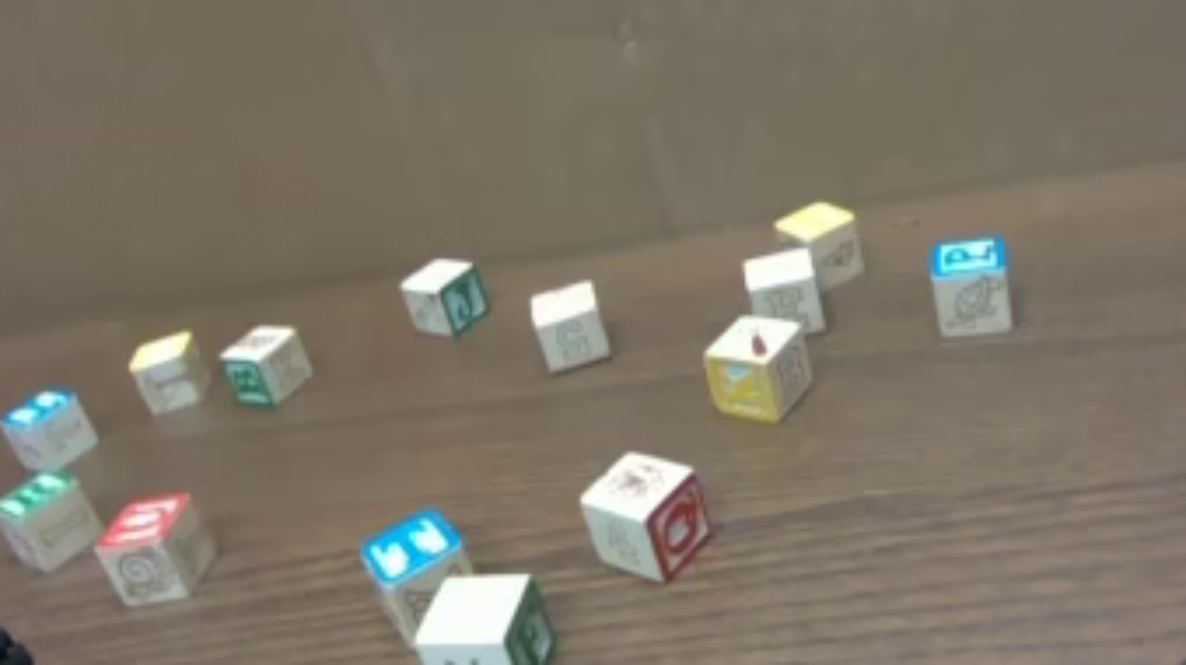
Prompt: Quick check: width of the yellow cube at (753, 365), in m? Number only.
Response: 0.043

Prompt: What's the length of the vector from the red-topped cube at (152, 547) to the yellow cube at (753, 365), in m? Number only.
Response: 0.247

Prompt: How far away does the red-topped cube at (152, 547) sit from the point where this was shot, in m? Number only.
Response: 0.444

